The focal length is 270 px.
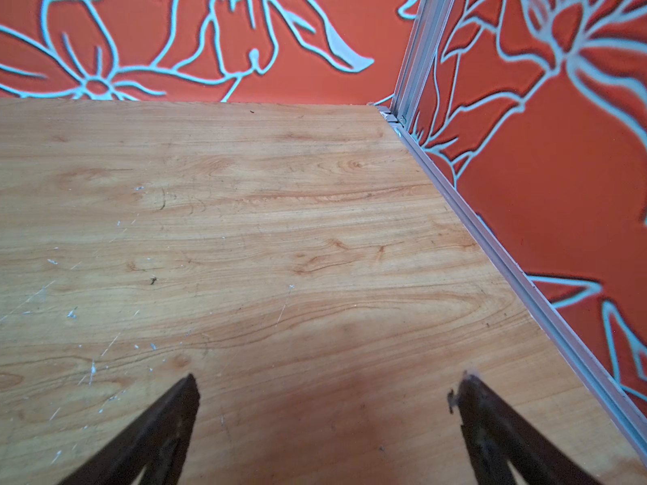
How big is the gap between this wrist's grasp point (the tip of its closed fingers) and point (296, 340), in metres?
0.09

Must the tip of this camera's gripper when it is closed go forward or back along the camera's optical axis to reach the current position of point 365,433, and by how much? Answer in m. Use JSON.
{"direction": "forward", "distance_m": 0.061}

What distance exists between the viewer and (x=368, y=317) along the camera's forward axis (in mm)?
202

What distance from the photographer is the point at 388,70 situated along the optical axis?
0.45 metres

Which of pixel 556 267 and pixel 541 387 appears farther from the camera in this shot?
pixel 556 267

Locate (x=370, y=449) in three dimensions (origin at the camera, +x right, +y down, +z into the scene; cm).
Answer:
(2.6, 10.7, 15.3)

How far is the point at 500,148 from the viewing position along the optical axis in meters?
0.33

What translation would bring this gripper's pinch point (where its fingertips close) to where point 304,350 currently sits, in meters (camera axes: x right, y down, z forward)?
(-0.013, 0.019, 0.087)

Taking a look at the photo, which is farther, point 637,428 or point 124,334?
point 637,428

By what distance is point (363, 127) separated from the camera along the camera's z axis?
1.272 feet

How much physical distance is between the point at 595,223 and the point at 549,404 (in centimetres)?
16.7

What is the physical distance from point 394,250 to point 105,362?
0.22m

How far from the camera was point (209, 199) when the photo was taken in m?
0.26

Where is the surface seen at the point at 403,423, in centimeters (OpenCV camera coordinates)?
(4.8, 10.0, 16.3)

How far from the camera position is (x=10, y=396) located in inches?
5.88

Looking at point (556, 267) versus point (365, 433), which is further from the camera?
point (556, 267)

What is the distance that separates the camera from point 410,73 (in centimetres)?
44.5

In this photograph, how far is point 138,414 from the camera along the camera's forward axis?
5.94 inches

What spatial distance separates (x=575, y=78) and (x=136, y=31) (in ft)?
1.61

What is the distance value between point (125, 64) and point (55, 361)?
362mm

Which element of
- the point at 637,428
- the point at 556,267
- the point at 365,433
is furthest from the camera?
the point at 556,267

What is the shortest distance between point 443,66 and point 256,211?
35.8 cm

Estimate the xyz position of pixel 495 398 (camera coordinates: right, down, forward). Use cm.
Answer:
(4.9, 4.2, 7.8)

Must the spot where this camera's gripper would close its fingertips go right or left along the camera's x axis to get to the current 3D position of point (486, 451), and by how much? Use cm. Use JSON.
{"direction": "right", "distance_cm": 4.8}

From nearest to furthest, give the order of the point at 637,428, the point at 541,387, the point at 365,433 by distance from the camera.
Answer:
the point at 365,433
the point at 541,387
the point at 637,428

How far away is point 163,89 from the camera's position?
38.7cm

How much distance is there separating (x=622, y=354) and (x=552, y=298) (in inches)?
2.54
